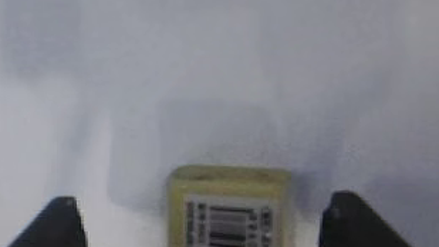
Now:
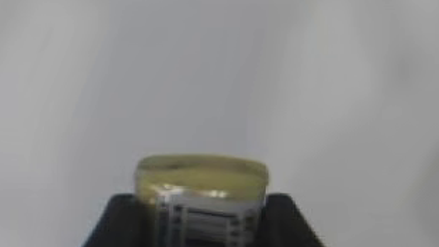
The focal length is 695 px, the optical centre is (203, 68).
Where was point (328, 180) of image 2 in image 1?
out of view
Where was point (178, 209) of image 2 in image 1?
moved
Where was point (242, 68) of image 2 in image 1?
out of view
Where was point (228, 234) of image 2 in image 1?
moved
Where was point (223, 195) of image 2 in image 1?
moved
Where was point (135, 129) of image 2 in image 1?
out of view
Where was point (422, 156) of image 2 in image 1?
out of view
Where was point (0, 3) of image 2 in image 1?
out of view
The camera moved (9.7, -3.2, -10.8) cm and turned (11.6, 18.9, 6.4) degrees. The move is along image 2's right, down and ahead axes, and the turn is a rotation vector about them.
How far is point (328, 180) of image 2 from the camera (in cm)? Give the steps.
In image 1: out of view, so can't triangulate
Depth ≈ 25.3 cm
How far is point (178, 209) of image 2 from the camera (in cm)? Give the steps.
In image 1: it moved, so can't triangulate
Depth ≈ 10.6 cm
